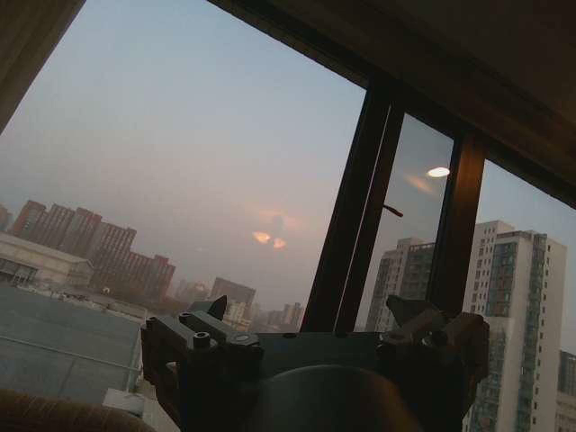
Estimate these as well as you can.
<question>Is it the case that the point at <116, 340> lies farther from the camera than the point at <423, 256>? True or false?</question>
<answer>false</answer>
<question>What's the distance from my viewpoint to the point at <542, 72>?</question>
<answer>0.943 metres</answer>
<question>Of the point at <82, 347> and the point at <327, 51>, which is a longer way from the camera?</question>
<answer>the point at <327, 51></answer>
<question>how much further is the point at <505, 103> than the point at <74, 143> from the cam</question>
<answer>0.239 metres</answer>
